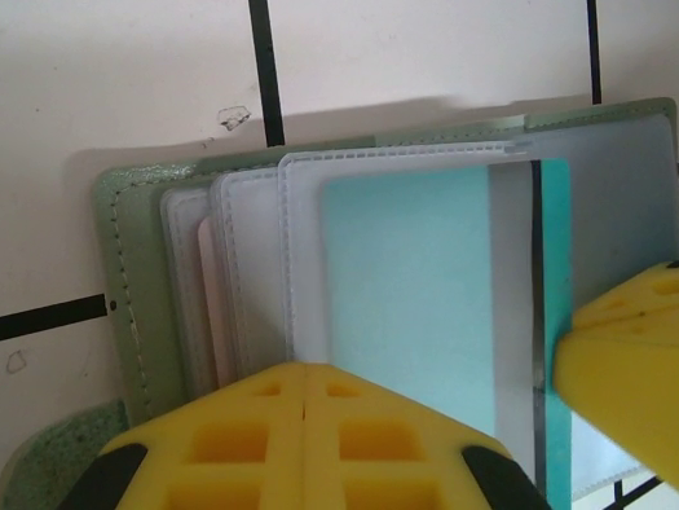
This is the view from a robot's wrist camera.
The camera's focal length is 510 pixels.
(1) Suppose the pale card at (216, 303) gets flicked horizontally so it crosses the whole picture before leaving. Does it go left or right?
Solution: Right
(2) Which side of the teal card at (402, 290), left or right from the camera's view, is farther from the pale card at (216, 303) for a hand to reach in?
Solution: Right
